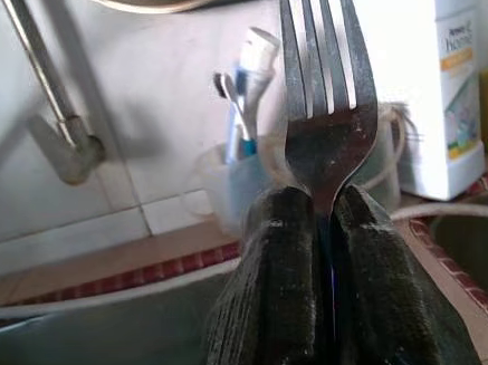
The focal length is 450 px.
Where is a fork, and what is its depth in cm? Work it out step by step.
Position in the image: (327, 146)
Edges: (285, 141), (375, 137)
Apparent size = sqrt((375 - 285)^2 + (141 - 137)^2) = 90 px
Real size: about 2.2 cm
Distance = focal length * real size / apparent size = 450 * 2.2 / 90 = 11.0 cm
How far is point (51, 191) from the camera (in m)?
0.457
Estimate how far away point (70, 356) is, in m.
0.420
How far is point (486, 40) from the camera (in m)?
0.470
